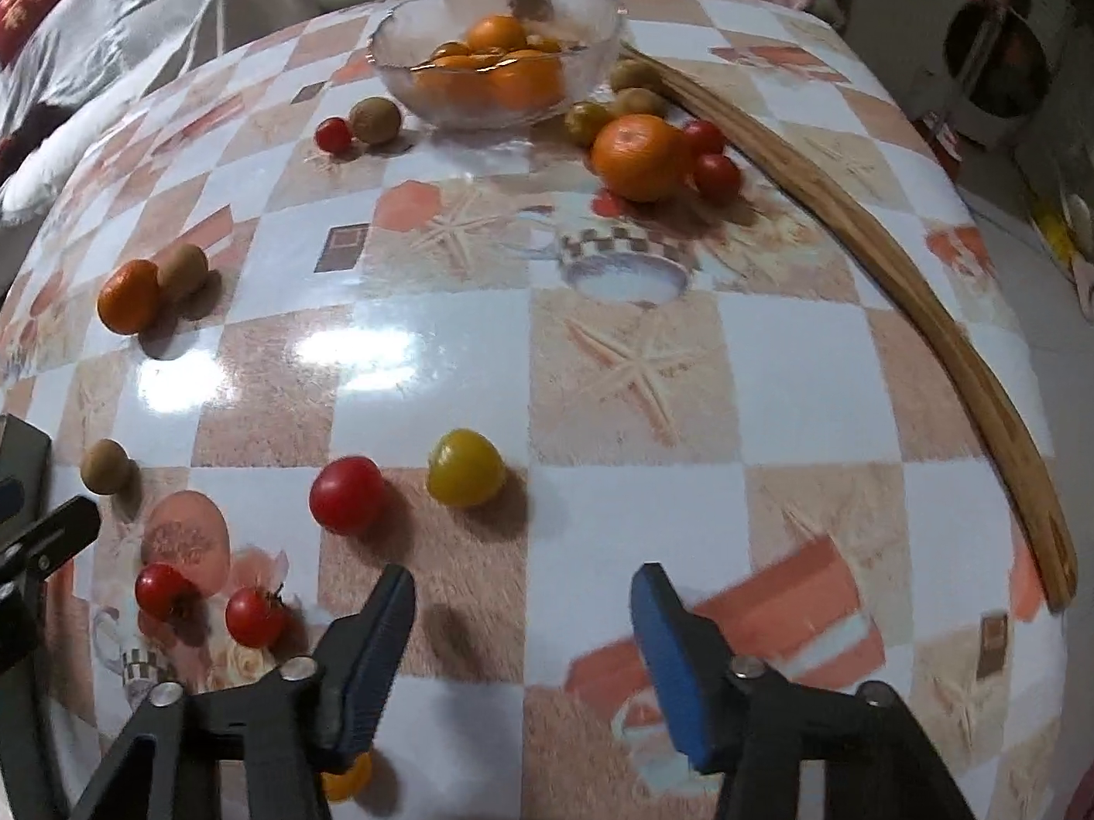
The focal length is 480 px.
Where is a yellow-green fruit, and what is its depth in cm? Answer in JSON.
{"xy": [465, 466], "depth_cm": 12.5}
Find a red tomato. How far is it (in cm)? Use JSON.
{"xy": [349, 490], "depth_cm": 12.6}
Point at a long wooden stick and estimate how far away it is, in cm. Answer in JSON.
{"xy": [766, 145], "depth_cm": 16.1}
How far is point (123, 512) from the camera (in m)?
0.153
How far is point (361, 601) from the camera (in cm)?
13.5
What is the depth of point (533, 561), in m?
0.134
